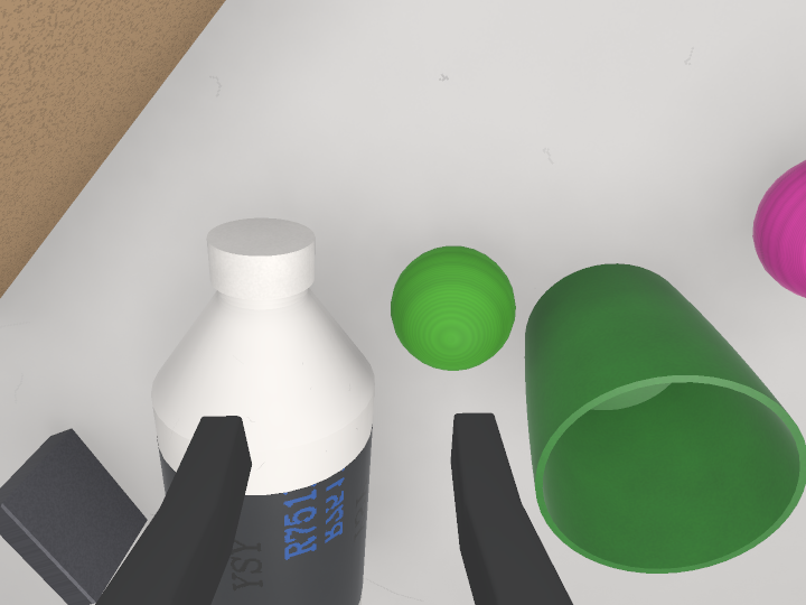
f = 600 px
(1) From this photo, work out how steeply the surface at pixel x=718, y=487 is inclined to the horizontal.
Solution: approximately 88°
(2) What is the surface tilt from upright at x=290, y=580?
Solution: approximately 63°
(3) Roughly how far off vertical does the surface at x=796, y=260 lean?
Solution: approximately 38°
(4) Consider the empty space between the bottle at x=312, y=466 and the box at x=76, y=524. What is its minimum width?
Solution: approximately 4 cm
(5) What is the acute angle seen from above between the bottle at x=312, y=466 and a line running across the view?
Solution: approximately 86°
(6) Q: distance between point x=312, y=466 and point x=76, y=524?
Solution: approximately 14 cm
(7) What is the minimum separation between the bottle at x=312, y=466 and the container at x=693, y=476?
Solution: approximately 5 cm
